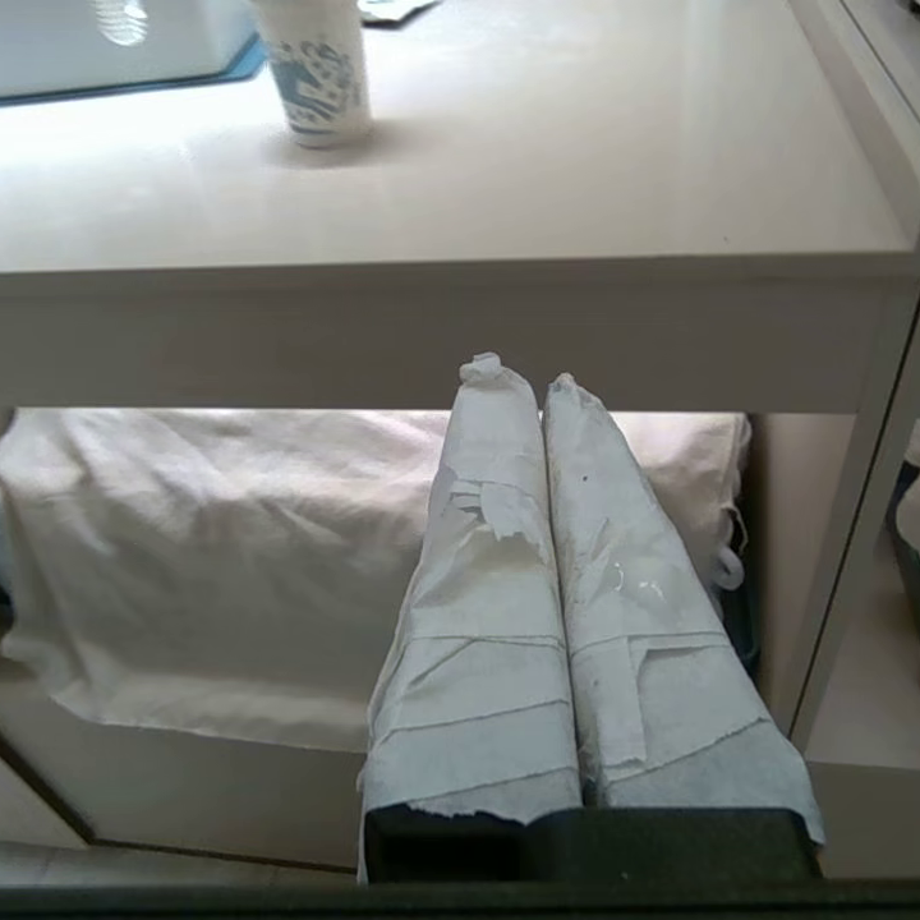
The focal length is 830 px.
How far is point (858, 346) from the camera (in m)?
0.420
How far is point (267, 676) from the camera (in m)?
0.821
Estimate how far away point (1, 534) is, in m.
0.815
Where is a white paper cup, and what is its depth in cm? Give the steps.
Location: (336, 81)
Edges: (273, 75), (364, 64)
Apparent size = sqrt((364 - 273)**2 + (75 - 64)**2) = 92 px
Real size ~ 5.7 cm
Depth = focal length * real size / apparent size = 830 * 5.7 / 92 = 51.4 cm
